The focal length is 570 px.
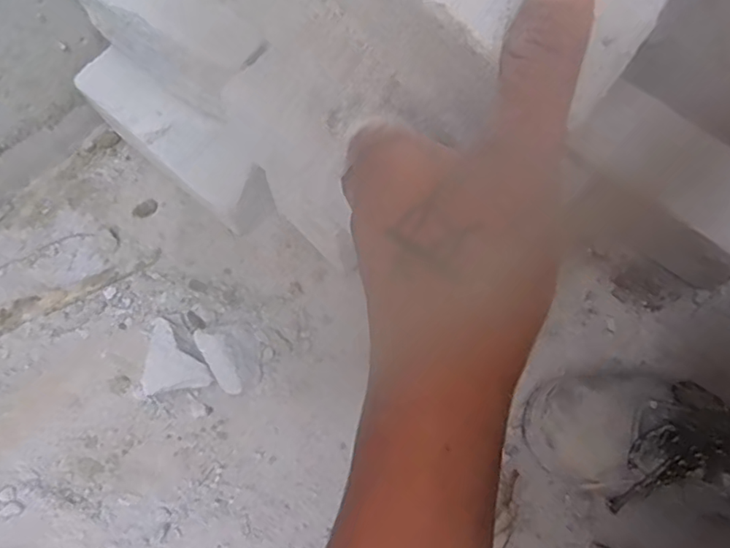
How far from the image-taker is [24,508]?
524mm

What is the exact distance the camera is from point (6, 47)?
520 mm

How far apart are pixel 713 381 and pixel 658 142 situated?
24.5 centimetres

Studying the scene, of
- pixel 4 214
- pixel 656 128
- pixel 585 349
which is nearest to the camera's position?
pixel 656 128

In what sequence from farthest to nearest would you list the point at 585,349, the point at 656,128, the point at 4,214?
the point at 4,214, the point at 585,349, the point at 656,128

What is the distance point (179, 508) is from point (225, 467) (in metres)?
0.050

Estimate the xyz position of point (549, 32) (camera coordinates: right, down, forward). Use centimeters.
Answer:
(4.7, -6.2, 14.3)

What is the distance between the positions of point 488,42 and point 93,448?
524 millimetres

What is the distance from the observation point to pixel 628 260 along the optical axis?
0.585 m

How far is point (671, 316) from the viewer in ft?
1.872

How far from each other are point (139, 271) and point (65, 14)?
0.810 ft

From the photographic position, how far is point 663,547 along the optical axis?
47.4 centimetres

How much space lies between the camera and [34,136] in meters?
0.600

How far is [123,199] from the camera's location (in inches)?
25.05

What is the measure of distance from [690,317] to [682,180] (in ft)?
0.522

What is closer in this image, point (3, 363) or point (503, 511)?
point (503, 511)

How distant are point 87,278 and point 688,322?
618 millimetres

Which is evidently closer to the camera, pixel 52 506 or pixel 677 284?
pixel 52 506

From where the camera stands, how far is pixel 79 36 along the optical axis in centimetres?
56.6

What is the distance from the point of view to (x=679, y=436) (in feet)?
1.472

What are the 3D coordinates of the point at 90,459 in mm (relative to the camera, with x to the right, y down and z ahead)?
(-249, 169, 537)

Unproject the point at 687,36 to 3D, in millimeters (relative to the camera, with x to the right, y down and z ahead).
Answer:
(294, -217, 502)

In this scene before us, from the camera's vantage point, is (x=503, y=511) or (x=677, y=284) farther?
(x=677, y=284)
